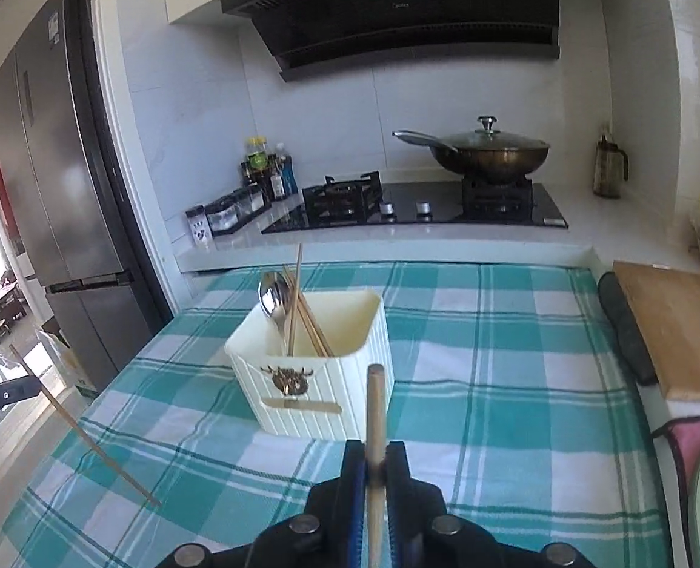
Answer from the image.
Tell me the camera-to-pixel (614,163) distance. about 86.8 cm
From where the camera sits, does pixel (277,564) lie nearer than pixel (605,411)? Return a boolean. true
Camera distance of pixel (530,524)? about 25.8 cm
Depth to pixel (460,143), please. about 81.6 cm
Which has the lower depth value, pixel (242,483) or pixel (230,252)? pixel (242,483)
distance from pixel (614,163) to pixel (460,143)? about 52.1 cm
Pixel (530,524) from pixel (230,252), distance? about 87.1 cm
